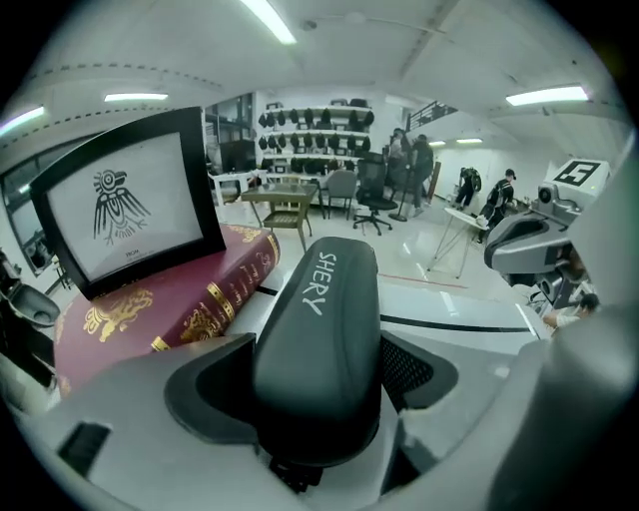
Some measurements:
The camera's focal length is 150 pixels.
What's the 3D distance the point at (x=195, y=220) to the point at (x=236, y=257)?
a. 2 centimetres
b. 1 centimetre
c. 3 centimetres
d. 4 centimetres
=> d
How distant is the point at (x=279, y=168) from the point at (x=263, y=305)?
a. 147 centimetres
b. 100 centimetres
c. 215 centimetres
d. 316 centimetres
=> d
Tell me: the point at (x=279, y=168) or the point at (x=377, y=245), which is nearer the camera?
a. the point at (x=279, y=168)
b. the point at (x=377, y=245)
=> b
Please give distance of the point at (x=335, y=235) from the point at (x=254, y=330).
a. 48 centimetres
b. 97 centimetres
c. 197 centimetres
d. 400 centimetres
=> c
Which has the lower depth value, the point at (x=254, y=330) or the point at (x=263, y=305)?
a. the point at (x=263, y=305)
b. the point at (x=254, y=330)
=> b
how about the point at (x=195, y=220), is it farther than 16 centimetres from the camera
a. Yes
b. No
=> b
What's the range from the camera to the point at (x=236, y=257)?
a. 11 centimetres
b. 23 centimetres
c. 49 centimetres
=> a
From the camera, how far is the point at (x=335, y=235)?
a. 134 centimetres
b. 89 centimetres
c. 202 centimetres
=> c
